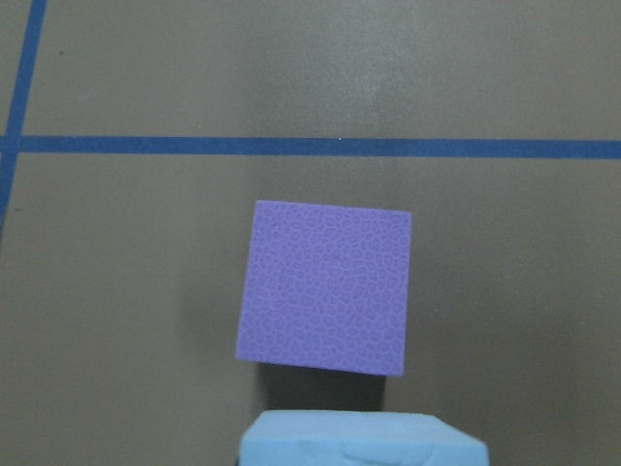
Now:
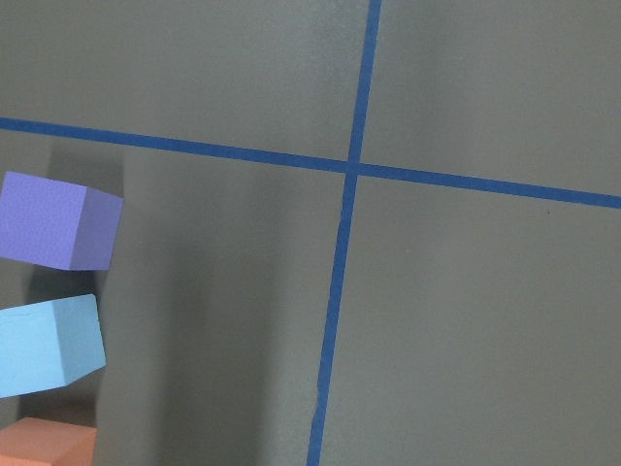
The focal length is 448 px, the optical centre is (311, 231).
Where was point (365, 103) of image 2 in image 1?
out of view
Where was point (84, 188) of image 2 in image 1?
[408, 216]
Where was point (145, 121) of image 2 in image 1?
[410, 116]
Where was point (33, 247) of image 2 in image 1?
[327, 335]
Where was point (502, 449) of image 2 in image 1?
out of view
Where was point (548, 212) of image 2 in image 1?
out of view
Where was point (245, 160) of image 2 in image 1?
[585, 157]
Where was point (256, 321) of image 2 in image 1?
out of view
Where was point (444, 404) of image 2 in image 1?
out of view
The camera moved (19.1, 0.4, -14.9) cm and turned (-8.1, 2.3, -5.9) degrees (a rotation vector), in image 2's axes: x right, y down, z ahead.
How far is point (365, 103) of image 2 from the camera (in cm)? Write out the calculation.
Match in image 1: out of view, so can't triangulate
Depth: about 37.7 cm
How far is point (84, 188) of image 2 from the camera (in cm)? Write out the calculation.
Match in image 1: (408, 216)
Lens distortion: small
Corrected for the turn = (408, 216) rotated by (8.1, -2.3, 5.9) degrees = (395, 162)
Disparity in x = 395 - 84 = 311 px
Pixels from centre = 395 - 311 = 84 px
Depth = (focal length * move right - pixels from centre * move ahead) / disparity = (448 * 19.1 - 84 * (-14.9)) / 311 = (8556.8 - (-1251.6)) / 311 = 9808.4 / 311 = 31.5 cm
